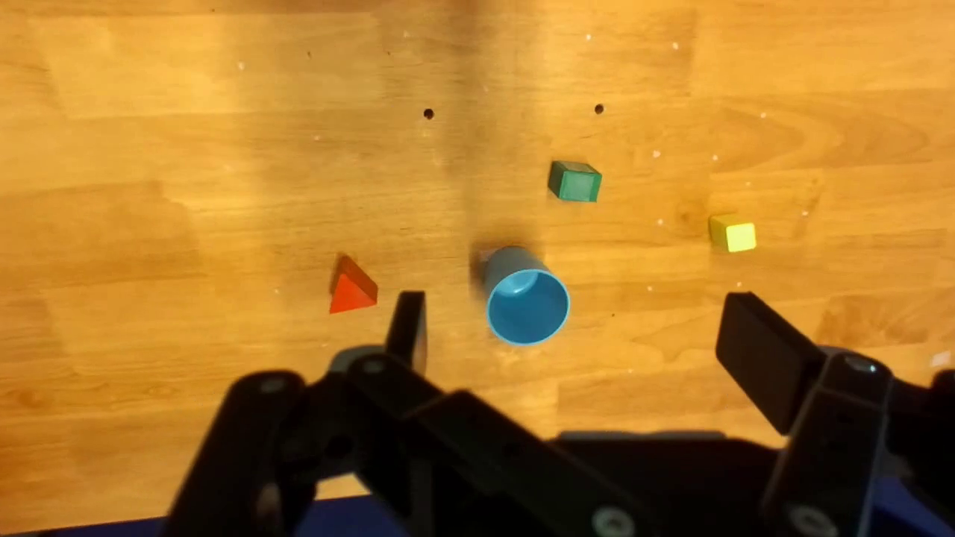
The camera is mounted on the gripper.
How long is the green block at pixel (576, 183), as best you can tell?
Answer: approx. 5.4 centimetres
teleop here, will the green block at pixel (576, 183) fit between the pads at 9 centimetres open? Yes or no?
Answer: yes
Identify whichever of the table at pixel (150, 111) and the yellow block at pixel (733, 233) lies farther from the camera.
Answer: the yellow block
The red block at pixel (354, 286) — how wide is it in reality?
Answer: approx. 4.9 centimetres
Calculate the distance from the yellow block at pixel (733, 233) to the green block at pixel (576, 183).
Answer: approx. 19.0 centimetres
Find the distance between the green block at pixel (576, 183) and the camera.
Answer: approx. 52.6 centimetres
